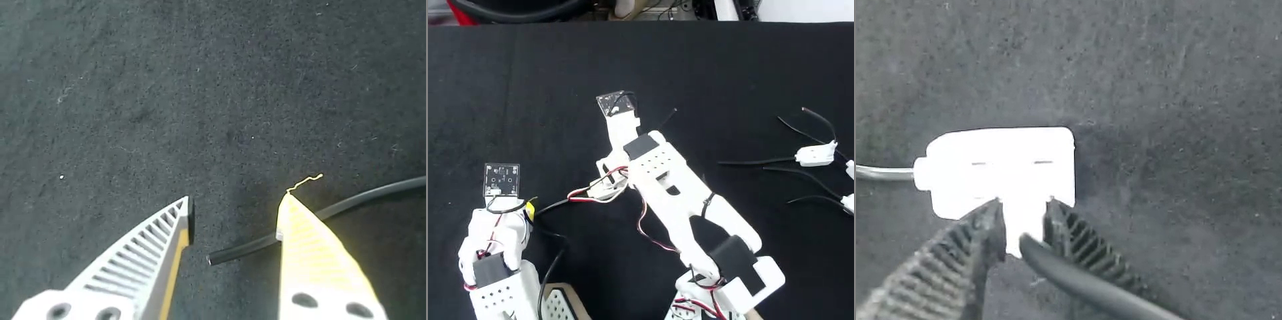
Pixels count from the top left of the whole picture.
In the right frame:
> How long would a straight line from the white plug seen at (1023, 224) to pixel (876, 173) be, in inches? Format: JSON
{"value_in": 2.8}
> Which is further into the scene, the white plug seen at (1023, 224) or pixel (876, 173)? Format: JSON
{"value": "pixel (876, 173)"}
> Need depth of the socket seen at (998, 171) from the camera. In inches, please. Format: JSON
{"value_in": 5.4}
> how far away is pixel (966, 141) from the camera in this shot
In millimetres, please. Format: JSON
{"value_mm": 139}
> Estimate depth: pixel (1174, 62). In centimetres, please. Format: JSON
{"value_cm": 14.9}
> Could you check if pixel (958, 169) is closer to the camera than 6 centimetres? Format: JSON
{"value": false}
